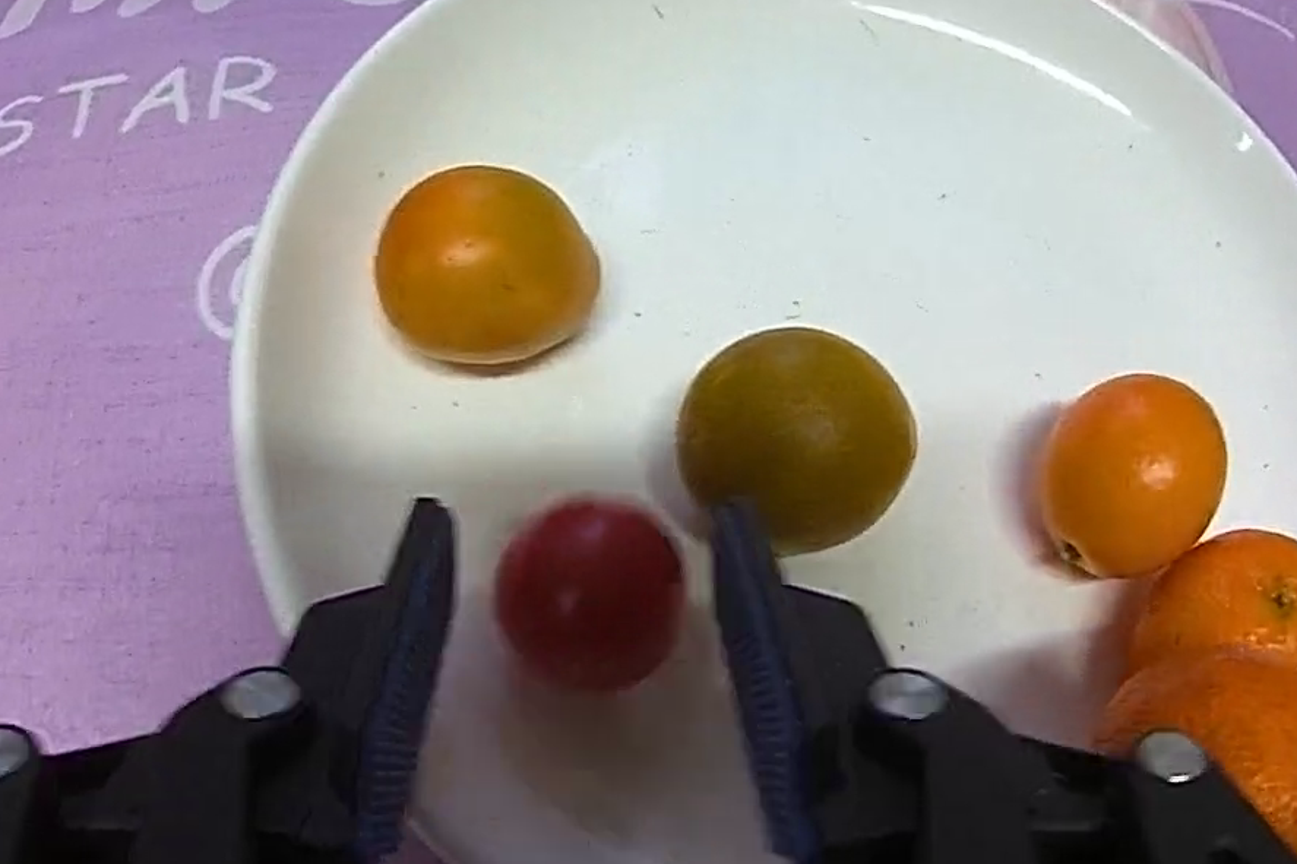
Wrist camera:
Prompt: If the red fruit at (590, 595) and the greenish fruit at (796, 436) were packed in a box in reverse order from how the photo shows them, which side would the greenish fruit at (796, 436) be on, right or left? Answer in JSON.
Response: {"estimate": "left"}

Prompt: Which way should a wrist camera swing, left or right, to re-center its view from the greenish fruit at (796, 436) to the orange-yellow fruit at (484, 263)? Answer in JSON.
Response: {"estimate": "left"}

